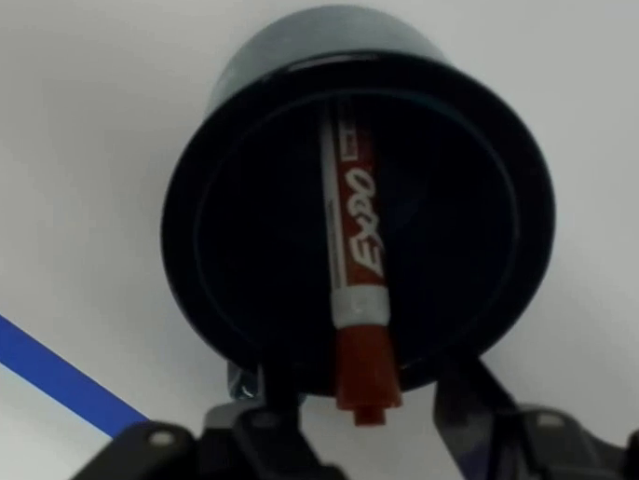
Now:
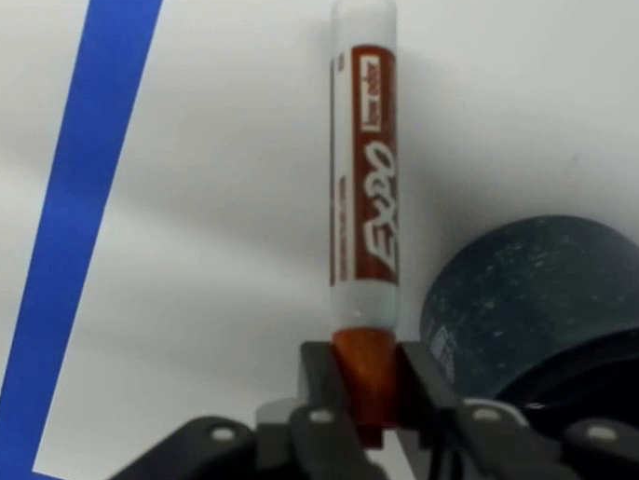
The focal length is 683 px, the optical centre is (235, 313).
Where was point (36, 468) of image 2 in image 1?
out of view
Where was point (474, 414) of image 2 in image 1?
on the gripper
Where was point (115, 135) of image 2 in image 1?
out of view
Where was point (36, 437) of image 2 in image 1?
out of view
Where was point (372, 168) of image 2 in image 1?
moved
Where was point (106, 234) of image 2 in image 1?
out of view
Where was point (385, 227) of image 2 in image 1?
moved
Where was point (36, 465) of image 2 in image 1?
out of view
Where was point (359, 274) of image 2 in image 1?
moved
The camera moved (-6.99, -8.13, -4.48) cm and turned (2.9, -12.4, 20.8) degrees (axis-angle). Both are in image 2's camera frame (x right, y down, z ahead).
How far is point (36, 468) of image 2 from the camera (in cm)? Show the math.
Match in image 1: out of view, so can't triangulate
Depth ≈ 34.3 cm
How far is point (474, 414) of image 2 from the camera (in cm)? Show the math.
Match in image 1: it moves with the camera, so can't triangulate
Depth ≈ 12.8 cm
